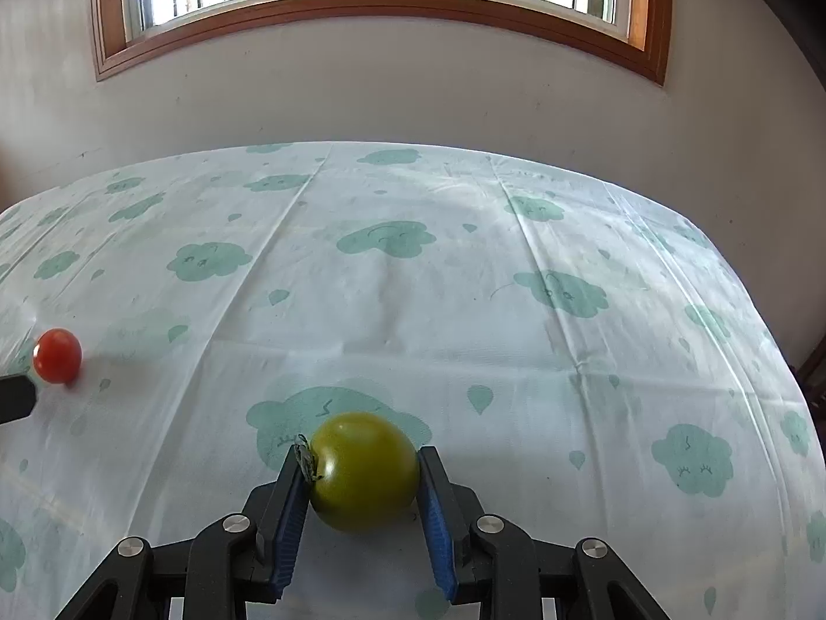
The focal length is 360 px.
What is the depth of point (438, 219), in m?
0.246
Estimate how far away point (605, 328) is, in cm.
17.5
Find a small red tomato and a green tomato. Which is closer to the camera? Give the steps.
Small red tomato: pixel (56, 355), depth ≈ 13.8 cm
Green tomato: pixel (367, 463), depth ≈ 9.6 cm
Comparison: 9.6 < 13.8
Closer: green tomato
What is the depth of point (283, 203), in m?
0.268
